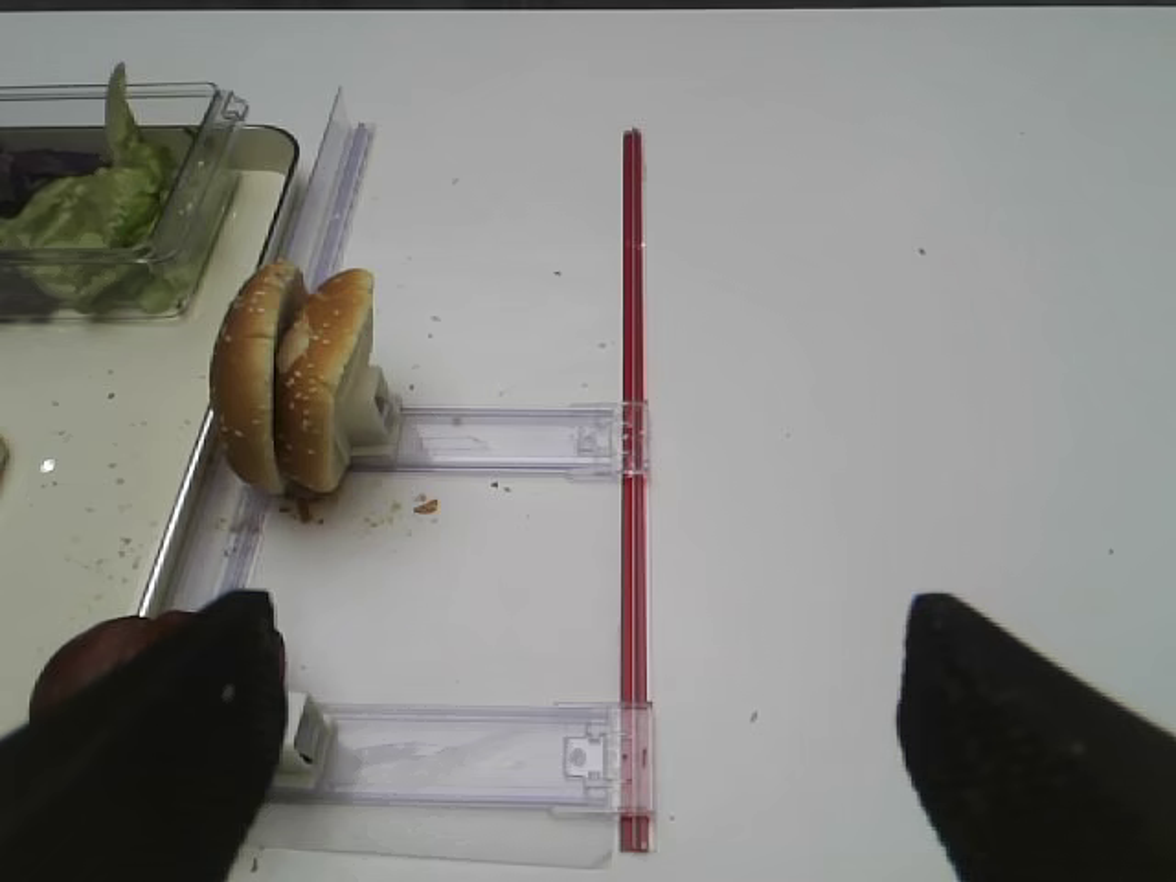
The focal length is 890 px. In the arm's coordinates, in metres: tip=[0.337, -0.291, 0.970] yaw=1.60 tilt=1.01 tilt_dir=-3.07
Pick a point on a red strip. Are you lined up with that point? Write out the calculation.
Red strip: pixel (634, 601)
Where the gripper would land if it went straight down: below the picture
Offset right in the picture ≈ 0.004 m
Offset up in the picture ≈ 0.110 m
Picture right, in the arm's axes = (cos(yaw), sin(yaw)) = (cos(1.60), sin(1.60)) = (-0.029, 1.000)
Picture up, in the arm's axes = (-sin(yaw), cos(yaw)) = (-1.000, -0.029)
Move = offset right × picture right + offset up × picture up = 0.004 × (-0.029, 1.000) + 0.110 × (-1.000, -0.029) = (-0.110, 0.001) m
Goal = tip + move = (0.337, -0.291) + (-0.110, 0.001) = (0.227, -0.290) m
Length of the move = √((-0.110)² + 0.001²) = 0.110 m
Lined up (within 0.02 m)? 0.110 ≥ 0.02, so no
